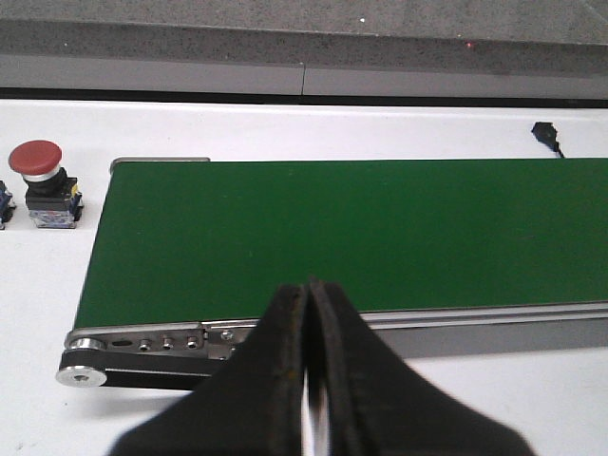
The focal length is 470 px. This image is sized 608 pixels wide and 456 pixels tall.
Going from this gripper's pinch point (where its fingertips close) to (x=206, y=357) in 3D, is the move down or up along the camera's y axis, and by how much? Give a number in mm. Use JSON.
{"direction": "down", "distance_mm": 63}

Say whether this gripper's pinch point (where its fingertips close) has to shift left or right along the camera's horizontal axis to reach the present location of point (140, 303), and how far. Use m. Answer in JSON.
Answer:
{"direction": "left", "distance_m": 0.105}

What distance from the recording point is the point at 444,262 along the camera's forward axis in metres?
0.344

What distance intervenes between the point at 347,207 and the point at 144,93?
1.034 ft

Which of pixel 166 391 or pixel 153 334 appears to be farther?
pixel 166 391

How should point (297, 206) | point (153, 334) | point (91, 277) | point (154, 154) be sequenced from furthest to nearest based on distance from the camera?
1. point (154, 154)
2. point (297, 206)
3. point (91, 277)
4. point (153, 334)

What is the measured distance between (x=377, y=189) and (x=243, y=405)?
1.110 feet

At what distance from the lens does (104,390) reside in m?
0.331

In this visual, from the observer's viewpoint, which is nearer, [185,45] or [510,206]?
[510,206]

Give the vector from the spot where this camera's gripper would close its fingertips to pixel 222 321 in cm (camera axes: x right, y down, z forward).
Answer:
(-5.2, 3.9, 18.1)

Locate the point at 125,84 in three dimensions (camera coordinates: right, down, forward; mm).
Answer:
(-205, -143, 541)

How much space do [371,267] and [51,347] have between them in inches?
9.53

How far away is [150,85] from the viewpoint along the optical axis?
1.791ft

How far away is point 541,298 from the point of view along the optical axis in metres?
0.329

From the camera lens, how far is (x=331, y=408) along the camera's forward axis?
7.1 cm

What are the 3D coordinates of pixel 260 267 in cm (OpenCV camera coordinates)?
(-3.1, 4.1, 32.9)

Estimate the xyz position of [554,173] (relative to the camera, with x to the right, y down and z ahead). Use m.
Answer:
(0.224, -0.032, 0.424)

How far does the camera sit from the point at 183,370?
29.0 cm

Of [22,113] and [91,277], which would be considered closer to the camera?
[91,277]

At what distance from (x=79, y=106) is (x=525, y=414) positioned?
528mm

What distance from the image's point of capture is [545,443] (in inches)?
12.98

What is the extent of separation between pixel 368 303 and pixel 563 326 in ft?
0.621

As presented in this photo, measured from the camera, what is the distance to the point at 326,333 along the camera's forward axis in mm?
86

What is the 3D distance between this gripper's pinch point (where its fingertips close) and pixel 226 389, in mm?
51

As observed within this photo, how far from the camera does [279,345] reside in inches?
3.22

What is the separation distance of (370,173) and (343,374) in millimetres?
340

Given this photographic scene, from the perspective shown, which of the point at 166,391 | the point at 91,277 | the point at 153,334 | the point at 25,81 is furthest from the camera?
the point at 25,81
